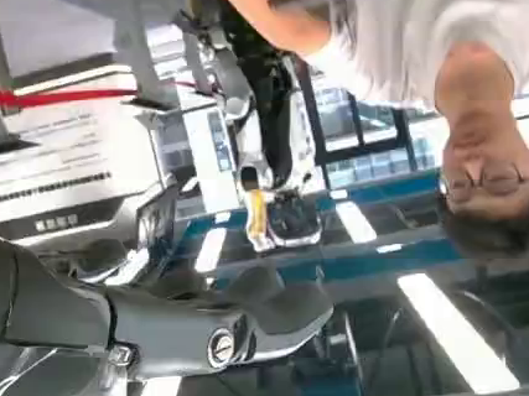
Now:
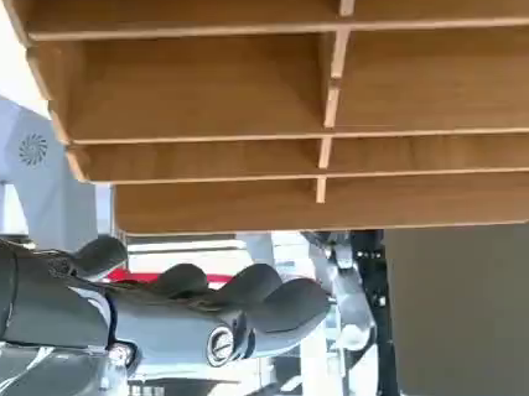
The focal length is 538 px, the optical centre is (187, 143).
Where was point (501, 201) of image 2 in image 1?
out of view
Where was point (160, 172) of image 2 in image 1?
out of view
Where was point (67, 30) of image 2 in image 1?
out of view
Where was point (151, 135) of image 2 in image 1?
out of view
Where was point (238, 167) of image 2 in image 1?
out of view
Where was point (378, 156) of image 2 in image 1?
out of view
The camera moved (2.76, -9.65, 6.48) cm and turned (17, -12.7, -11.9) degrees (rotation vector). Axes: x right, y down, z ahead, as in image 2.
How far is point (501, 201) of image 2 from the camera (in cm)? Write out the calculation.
Same point in image 1: out of view, so can't triangulate
Depth ≈ 24.4 cm
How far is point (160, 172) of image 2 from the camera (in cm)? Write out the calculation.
Same point in image 1: out of view, so can't triangulate
Depth ≈ 23.6 cm
